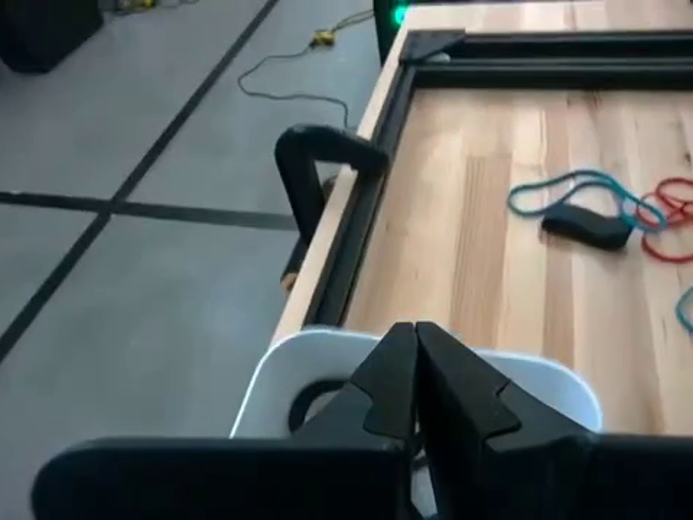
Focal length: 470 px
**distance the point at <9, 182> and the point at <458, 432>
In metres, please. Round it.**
Approximately 2.6 m.

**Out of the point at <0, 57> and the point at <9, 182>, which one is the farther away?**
The point at <0, 57>.

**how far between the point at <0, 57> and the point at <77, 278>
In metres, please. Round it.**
Approximately 2.0 m.

